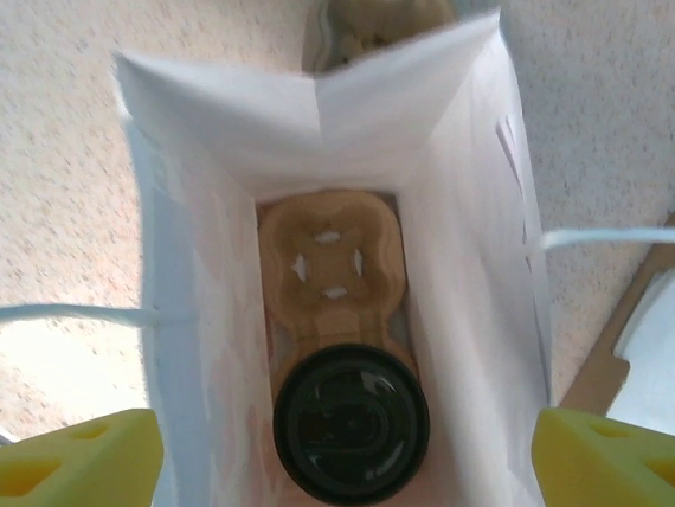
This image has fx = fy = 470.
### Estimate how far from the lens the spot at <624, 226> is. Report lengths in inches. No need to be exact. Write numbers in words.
Sixteen inches

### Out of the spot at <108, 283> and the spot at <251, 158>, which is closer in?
The spot at <251, 158>

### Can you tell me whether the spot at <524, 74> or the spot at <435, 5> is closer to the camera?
The spot at <435, 5>

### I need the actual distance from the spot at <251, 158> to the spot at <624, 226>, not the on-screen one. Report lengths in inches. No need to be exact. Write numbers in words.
Thirteen inches

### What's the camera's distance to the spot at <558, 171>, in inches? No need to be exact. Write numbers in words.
Sixteen inches

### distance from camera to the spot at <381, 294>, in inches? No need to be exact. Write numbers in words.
Fourteen inches

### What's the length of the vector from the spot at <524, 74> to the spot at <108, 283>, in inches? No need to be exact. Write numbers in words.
Sixteen inches

